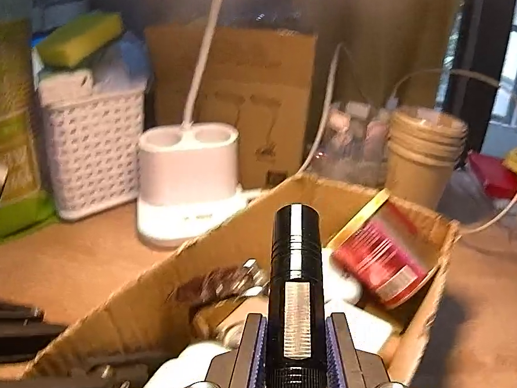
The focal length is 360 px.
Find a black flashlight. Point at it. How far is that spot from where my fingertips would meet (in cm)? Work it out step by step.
Where the fingertips would meet: pixel (297, 327), depth ≈ 12.9 cm
Black flashlight: pixel (294, 345), depth ≈ 10.7 cm
Forward = object depth - fingertip depth = 10.7 - 12.9 = -2.2 cm
Right of the fingertips ≈ -0.1 cm
Down from the fingertips ≈ 0.0 cm
Straight-line distance = √(forward² + right² + down²) = √((-2.2)² + (-0.1)² + 0.0²) = 2.2 cm
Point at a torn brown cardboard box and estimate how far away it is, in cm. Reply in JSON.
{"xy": [140, 316], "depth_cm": 16.5}
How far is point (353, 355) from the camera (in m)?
0.096
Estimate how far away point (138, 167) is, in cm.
32.5
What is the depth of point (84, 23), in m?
0.232
